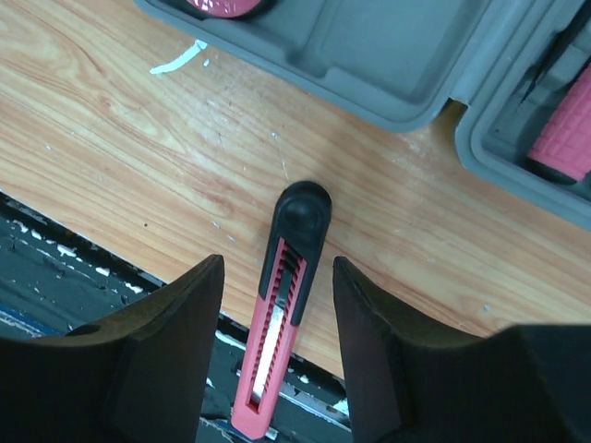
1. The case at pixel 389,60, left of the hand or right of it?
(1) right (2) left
(1) right
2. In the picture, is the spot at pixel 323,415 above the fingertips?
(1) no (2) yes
(1) no
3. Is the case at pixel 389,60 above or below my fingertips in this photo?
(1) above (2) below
(1) above
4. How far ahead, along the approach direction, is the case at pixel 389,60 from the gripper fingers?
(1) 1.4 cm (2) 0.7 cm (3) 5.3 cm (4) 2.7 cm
(3) 5.3 cm
